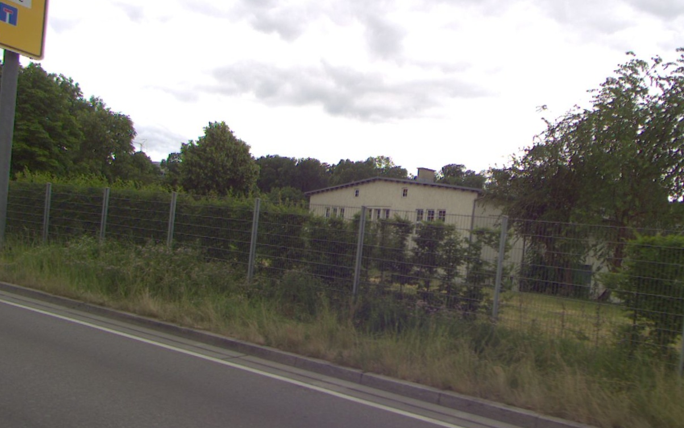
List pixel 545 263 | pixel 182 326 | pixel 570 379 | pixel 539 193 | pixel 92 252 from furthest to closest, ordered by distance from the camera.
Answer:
pixel 545 263
pixel 539 193
pixel 92 252
pixel 182 326
pixel 570 379

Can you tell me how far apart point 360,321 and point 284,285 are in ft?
9.05

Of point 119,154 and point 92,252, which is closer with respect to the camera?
point 92,252

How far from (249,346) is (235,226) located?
591cm

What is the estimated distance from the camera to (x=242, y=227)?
13.1 meters

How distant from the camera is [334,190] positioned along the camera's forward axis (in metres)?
48.4

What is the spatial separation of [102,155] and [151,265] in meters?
40.1

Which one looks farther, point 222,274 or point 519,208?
point 519,208

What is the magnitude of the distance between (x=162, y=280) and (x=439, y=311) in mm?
5576

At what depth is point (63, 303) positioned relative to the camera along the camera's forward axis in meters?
10.0

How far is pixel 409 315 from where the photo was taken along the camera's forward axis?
8.66 m

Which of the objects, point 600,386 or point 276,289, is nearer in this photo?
point 600,386

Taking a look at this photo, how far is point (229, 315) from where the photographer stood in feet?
29.9

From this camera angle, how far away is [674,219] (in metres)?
24.0

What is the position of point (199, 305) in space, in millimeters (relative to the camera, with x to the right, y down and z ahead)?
(-2411, 1510, 9731)

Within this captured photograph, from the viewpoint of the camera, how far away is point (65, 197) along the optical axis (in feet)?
56.4

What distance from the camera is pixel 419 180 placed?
39.8m

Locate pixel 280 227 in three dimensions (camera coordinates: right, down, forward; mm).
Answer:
(-1302, 300, 12109)

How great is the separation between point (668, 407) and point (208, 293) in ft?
25.4

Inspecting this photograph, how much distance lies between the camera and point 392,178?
4135 cm

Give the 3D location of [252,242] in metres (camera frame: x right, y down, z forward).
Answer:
(-1.70, 0.53, 10.95)

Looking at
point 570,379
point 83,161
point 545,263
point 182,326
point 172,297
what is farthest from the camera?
point 83,161

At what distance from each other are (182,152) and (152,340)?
1597 inches
